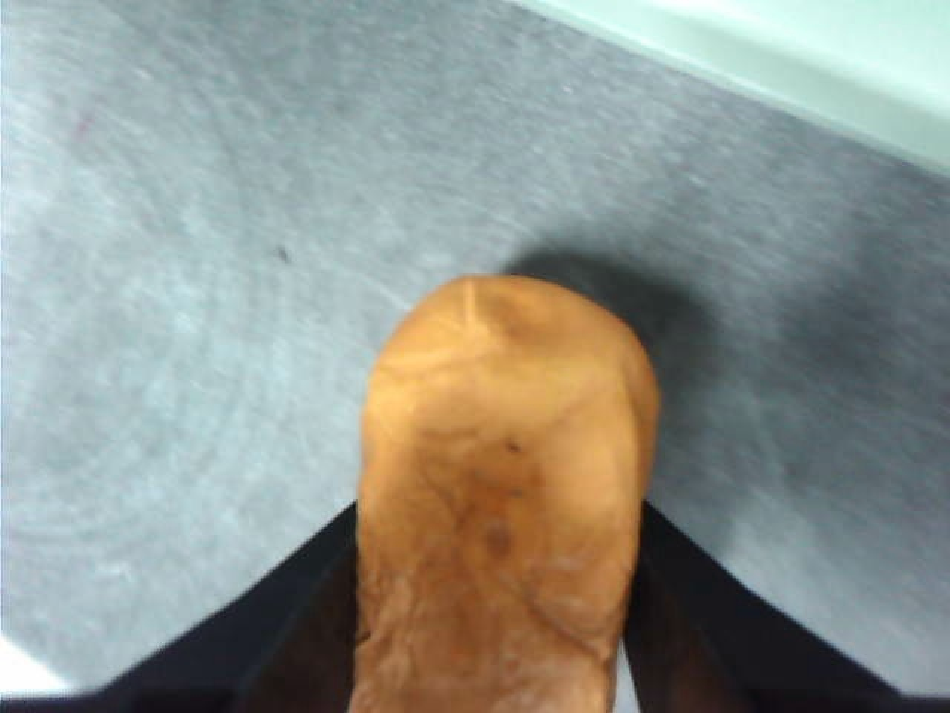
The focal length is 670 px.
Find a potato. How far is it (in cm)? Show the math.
Location: (512, 400)
Edges: (360, 490), (640, 506)
Size in pixels = √((640 − 360)² + (506 − 490)²) = 280 px
True size ≈ 4.3 cm
Distance = focal length × true size / size in pixels = 670 × 4.3 / 280 = 10.3 cm
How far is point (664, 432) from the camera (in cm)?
13.7
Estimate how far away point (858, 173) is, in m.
0.12
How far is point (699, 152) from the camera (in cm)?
12.9
